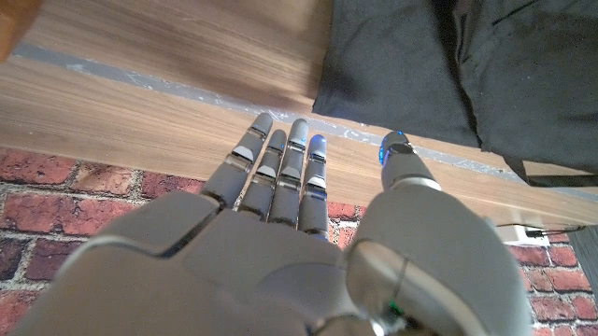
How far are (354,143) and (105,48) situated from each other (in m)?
0.247

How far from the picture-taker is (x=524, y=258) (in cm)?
65.1

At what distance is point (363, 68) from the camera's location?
0.476 ft

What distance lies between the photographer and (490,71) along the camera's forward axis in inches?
5.85

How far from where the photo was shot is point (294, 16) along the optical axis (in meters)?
0.134

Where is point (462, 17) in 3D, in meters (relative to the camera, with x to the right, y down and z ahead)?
(0.095, -0.087, 0.124)

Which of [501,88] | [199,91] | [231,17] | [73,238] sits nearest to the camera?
[231,17]

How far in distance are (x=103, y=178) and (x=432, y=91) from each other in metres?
0.515

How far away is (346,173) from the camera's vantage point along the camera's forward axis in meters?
0.344

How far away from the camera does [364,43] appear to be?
0.131 m

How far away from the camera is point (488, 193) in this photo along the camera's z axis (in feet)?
1.296

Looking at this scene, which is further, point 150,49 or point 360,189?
point 360,189

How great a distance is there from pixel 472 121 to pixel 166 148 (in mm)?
372

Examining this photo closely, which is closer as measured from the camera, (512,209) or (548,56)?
(548,56)

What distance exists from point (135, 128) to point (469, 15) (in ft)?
1.102

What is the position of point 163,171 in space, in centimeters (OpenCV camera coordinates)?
(-25.6, -0.7, 38.3)

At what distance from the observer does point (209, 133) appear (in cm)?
26.1

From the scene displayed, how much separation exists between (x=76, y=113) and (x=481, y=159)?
50.4 cm

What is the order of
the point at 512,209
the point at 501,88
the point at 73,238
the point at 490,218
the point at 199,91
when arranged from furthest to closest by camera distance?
the point at 490,218, the point at 512,209, the point at 73,238, the point at 199,91, the point at 501,88

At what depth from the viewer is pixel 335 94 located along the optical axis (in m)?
0.161

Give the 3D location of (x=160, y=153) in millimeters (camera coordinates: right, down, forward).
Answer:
(-219, -31, 319)

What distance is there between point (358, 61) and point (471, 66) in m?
0.081
